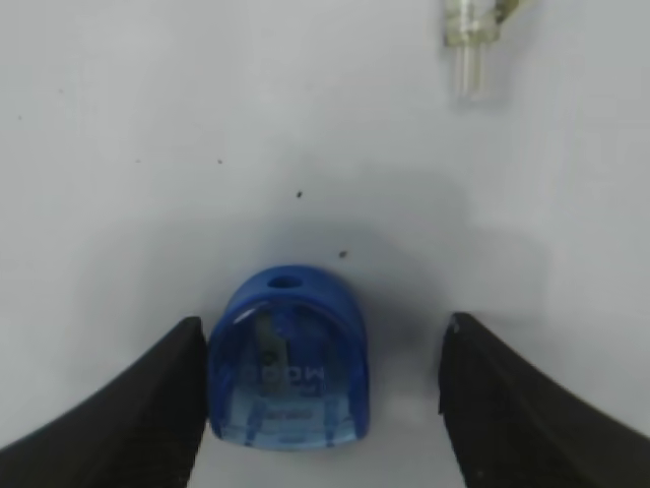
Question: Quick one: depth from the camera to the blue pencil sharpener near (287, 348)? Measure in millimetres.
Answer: 106 millimeters

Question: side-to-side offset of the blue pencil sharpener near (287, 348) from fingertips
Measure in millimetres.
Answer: left by 8 millimeters

